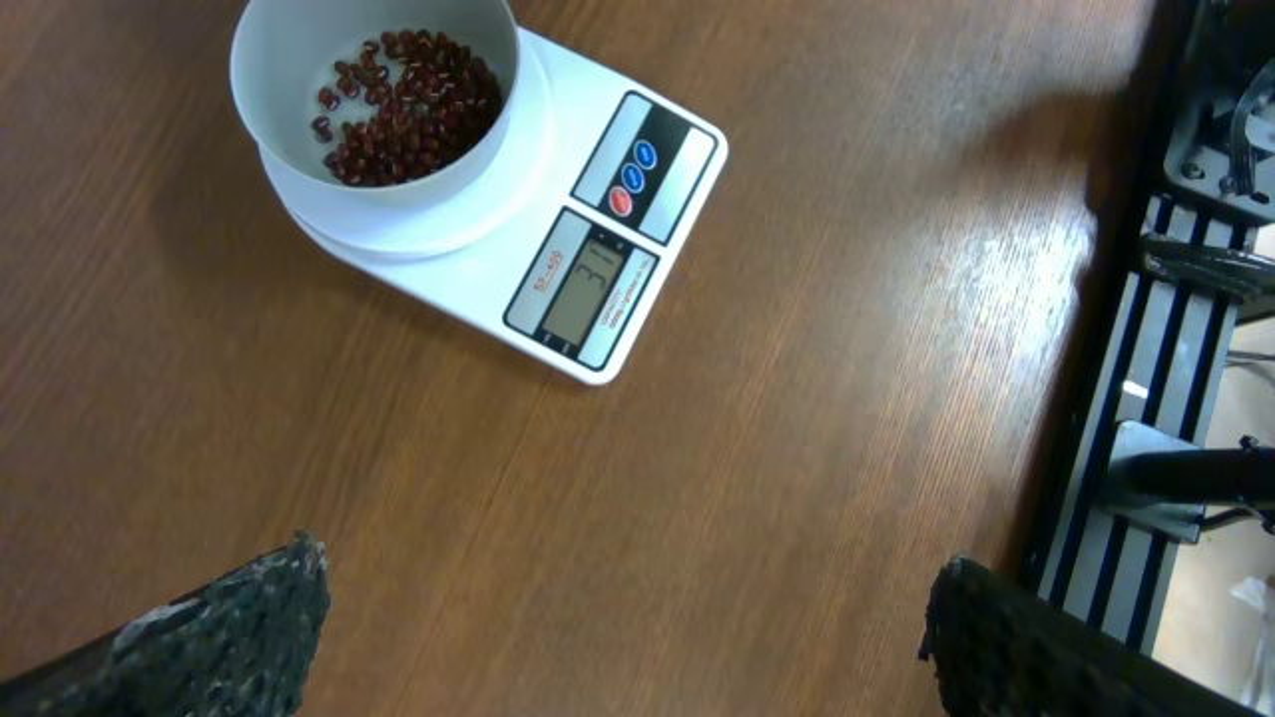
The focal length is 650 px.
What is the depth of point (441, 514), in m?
0.32
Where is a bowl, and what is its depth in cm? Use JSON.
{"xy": [293, 32], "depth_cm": 29.0}
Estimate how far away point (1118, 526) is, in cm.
32.0
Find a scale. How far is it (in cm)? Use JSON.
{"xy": [542, 251], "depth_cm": 32.3}
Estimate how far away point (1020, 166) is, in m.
0.37
